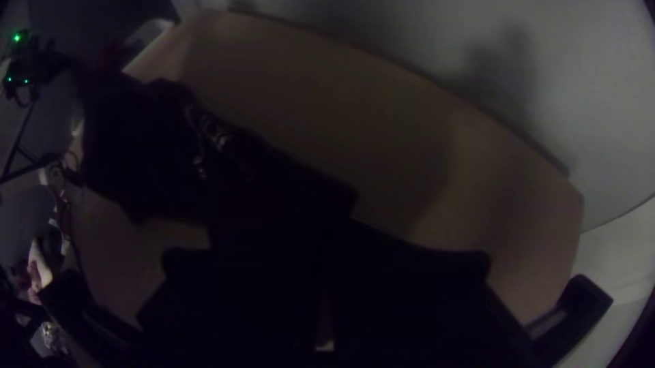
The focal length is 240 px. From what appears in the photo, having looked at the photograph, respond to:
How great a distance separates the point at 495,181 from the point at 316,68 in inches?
13.95

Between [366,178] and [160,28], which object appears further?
[160,28]

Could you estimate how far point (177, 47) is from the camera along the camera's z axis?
1.681ft

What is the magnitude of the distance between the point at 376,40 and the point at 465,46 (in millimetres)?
208

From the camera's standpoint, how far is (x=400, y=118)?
0.34 meters

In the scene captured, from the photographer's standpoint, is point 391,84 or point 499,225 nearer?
point 499,225

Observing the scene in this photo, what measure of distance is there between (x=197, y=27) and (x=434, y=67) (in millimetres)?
665

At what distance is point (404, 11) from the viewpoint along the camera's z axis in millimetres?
398

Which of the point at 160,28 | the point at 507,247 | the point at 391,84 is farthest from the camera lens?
the point at 160,28

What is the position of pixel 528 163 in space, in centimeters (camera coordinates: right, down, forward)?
(33.7, 1.3, 28.7)

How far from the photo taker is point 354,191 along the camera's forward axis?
295 millimetres

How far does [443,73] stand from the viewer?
45.7 cm

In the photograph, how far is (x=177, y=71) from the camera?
1.496 feet

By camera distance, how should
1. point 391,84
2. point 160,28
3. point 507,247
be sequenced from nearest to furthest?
1. point 507,247
2. point 391,84
3. point 160,28

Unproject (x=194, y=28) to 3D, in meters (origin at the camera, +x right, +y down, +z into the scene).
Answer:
(-0.408, -0.390, 0.550)

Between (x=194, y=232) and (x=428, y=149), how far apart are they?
32.8 cm

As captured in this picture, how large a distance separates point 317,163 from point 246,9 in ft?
2.03

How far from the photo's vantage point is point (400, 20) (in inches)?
16.61

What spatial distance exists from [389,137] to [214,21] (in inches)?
23.71

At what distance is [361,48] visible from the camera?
42.6 centimetres

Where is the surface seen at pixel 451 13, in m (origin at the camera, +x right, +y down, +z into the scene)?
(0.231, -0.268, 0.334)

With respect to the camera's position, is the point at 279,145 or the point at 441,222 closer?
the point at 441,222

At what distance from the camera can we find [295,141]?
0.34m
